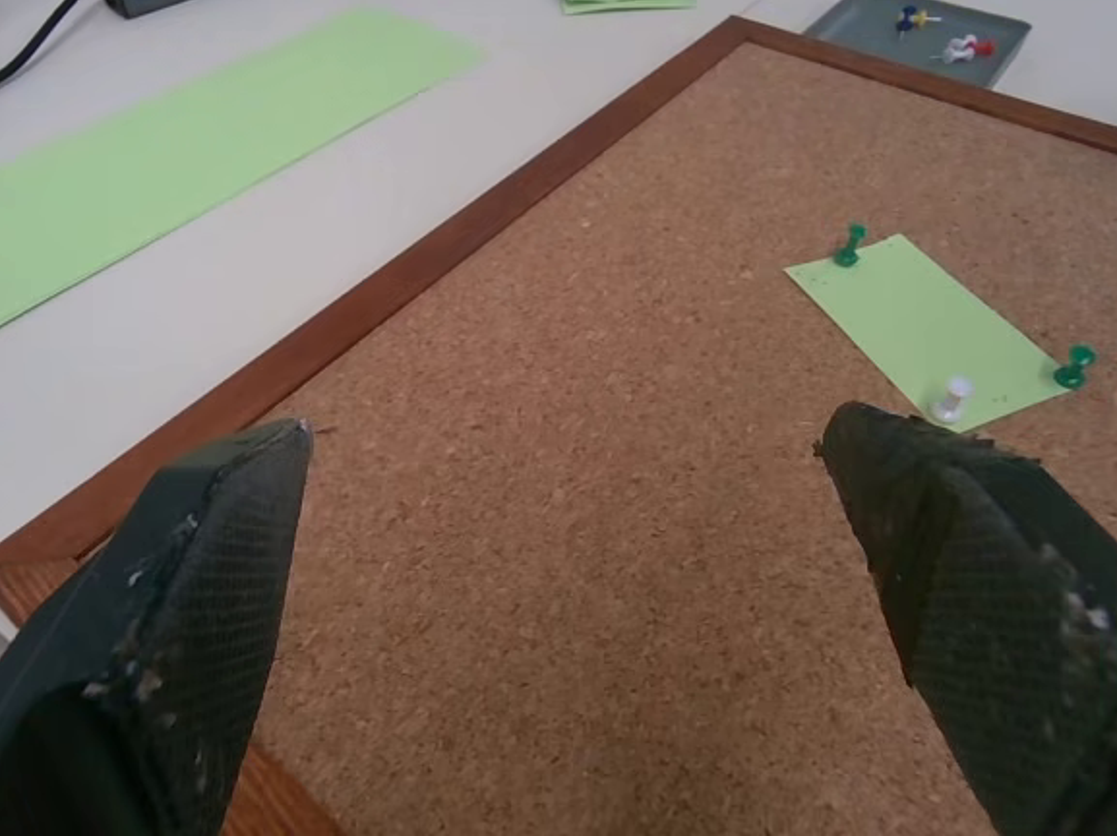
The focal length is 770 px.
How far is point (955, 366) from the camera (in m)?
0.23
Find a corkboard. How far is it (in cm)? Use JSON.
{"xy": [581, 602], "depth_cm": 17.7}
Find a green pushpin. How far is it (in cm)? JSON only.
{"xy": [1067, 376], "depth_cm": 21.9}
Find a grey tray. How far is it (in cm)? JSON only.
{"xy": [862, 22], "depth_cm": 39.8}
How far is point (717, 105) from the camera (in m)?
0.33
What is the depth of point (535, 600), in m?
0.18
